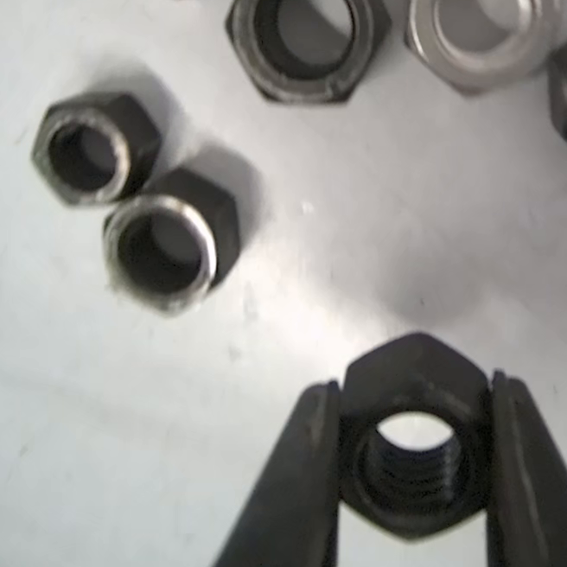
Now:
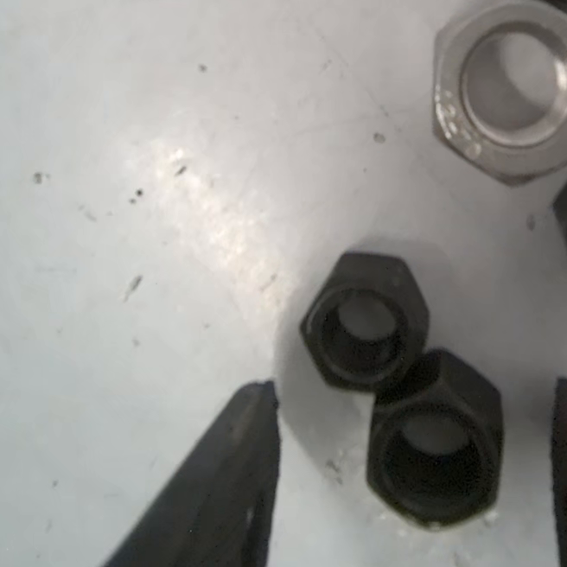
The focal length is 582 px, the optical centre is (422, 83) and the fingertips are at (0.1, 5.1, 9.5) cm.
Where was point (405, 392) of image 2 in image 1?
[131, 202]
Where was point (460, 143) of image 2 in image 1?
out of view
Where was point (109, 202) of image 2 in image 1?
out of view
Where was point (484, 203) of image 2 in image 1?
[184, 26]
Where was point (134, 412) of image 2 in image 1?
out of view
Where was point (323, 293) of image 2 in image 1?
[48, 128]
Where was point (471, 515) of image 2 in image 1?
[198, 294]
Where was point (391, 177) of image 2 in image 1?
[107, 20]
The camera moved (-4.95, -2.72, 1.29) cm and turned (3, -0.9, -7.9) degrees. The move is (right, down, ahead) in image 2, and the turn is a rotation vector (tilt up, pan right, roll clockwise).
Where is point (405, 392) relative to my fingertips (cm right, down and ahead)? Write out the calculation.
Same point in image 1: (131, 202)
Lens distortion: small
Without the rotation = (131, 202) rotated by (-3, 0.9, 7.9) degrees = (124, 192)
Disparity in x = 124 − 405 = -281 px
Pixels from centre = 124 − 422 = -298 px
Depth = (focal length × move right − pixels from centre × move ahead) ÷ disparity = (582 × (-4.95) − (-298) × 1.29) ÷ (-281) = (-2880.9 − (-384.42)) ÷ (-281) = -2496.48 ÷ (-281) = 8.9 cm
Right of the camera ≈ -0.2 cm
Down from the camera ≈ 4.4 cm
Offset = (right, down, depth) − fingertips = (-0.2, 4.4, 8.9) − (0.1, 5.1, 9.5) = (-0.3, -0.7, -0.6) cm
If I closed now, would that point be between the fingertips? yes
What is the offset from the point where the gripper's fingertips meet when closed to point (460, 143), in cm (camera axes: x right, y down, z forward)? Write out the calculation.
Same point in image 1: out of view, so can't triangulate
Depth ≈ 8.2 cm
Right of the camera = (x − centre x) × depth ÷ focal length = (460 − 422) × 8.2 ÷ 582 = 0.5 cm
Down from the camera = (y − centre y) × depth ÷ focal length = (143 − 83) × 8.2 ÷ 582 = 0.8 cm
Offset = (right, down, depth) − fingertips = (0.5, 0.8, 8.2) − (0.1, 5.1, 9.5) = (0.4, -4.3, -1.3) cm
If I closed now, would that point be between the fingertips? no
